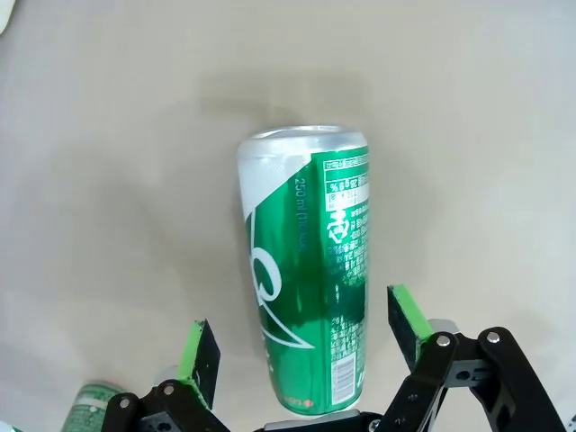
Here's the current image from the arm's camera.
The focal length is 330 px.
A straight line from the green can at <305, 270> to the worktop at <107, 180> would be 11cm long.
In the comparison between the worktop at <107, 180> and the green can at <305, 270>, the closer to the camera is the green can.
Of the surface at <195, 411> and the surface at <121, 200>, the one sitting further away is the surface at <121, 200>.
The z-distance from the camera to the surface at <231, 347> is 19cm.
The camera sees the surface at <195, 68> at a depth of 14cm.
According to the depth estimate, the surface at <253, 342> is 19cm from the camera.
